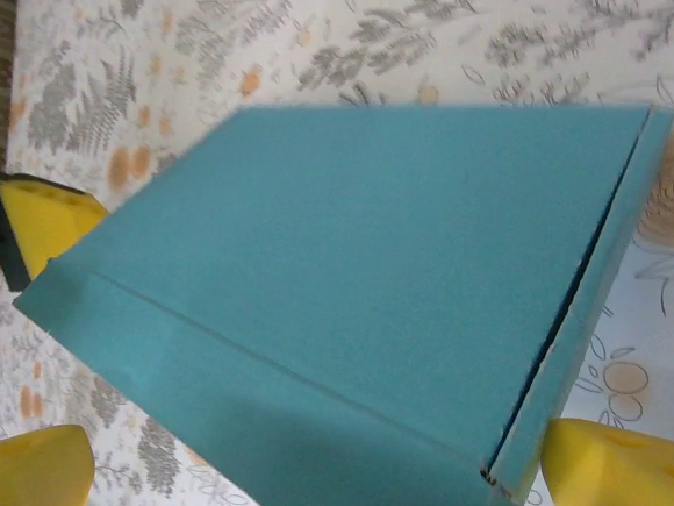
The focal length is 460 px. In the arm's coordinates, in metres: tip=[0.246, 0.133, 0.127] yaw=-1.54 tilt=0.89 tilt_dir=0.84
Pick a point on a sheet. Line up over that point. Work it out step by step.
Sheet: pixel (126, 76)
Spot straight below the gripper: (317, 443)
Error right in the image ≈ -0.320 m
Error up in the image ≈ 0.259 m
Image right, in the arm's axes = (cos(yaw), sin(yaw)) = (cos(-1.54), sin(-1.54)) = (0.031, -1.000)
Image up, in the arm's axes = (-sin(yaw), cos(yaw)) = (1.000, 0.031)
Move = error right × image right + error up × image up = -0.320 × (0.031, -1.000) + 0.259 × (1.000, 0.031) = (0.249, 0.328) m
Target = tip + move = (0.246, 0.133) + (0.249, 0.328) = (0.495, 0.461) m
Distance to move = √(0.249² + 0.328²) = 0.412 m
Lined up before the move (within 0.02 m)? 0.412 ≥ 0.02, so no
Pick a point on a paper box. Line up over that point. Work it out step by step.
Paper box: pixel (348, 299)
Spot straight below the gripper: (317, 443)
Error right in the image ≈ -0.007 m (measured in the arm's xy plane; from this camera angle, the point appears right of the landing spot)
Error up in the image ≈ 0.030 m
Image right, in the arm's axes = (cos(yaw), sin(yaw)) = (cos(-1.54), sin(-1.54)) = (0.031, -1.000)
Image up, in the arm's axes = (-sin(yaw), cos(yaw)) = (1.000, 0.031)
Move = error right × image right + error up × image up = -0.007 × (0.031, -1.000) + 0.030 × (1.000, 0.031) = (0.030, 0.008) m
Target = tip + move = (0.246, 0.133) + (0.030, 0.008) = (0.276, 0.141) m
Distance to move = √(0.030² + 0.008²) = 0.031 m
Lined up before the move (within 0.02 m)? 0.031 ≥ 0.02, so no
